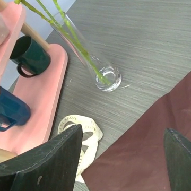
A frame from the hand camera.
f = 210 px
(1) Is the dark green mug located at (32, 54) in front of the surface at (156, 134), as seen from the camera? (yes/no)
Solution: no
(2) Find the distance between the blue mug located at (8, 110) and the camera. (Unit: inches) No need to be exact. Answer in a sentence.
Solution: The range from the camera to the blue mug located at (8, 110) is 21 inches.
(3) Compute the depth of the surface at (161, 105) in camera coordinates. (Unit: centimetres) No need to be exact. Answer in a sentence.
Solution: From the lens, the surface at (161, 105) is about 43 centimetres away.
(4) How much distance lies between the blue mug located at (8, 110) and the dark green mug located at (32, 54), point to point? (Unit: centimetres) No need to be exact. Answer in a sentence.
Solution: From the blue mug located at (8, 110) to the dark green mug located at (32, 54) it is 17 centimetres.
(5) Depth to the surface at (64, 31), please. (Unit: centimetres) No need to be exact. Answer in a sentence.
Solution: The surface at (64, 31) lies at roughly 41 centimetres from the camera.
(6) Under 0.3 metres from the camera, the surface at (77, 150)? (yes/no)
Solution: yes
